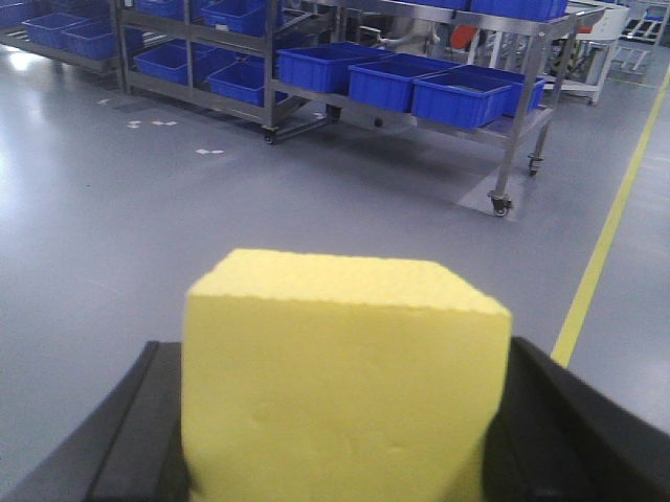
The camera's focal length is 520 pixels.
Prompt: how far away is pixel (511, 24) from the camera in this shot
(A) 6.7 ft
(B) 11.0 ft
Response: (A)

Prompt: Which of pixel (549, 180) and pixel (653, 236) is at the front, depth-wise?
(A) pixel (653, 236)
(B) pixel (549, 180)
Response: (A)

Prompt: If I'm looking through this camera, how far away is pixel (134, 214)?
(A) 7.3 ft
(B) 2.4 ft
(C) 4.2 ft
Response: (A)

